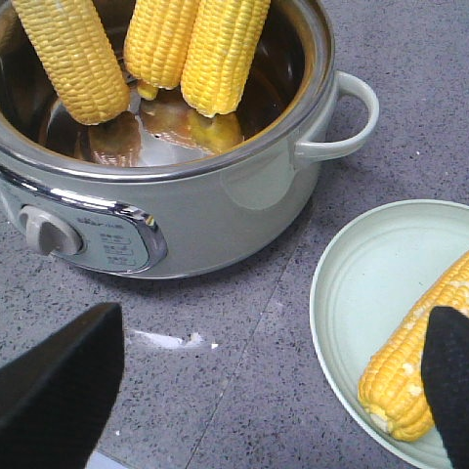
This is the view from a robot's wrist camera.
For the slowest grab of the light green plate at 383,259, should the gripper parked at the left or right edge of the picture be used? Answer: left
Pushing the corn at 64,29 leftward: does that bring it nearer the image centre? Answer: no
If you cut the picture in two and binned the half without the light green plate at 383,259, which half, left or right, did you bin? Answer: left
